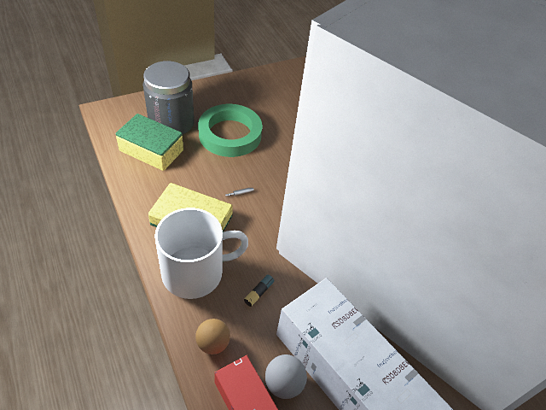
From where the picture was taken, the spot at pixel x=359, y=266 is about 61.2 centimetres away.
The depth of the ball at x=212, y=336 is 59.7 centimetres.
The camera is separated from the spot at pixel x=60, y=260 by 157.9 centimetres.
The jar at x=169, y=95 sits 79.5 centimetres from the camera.
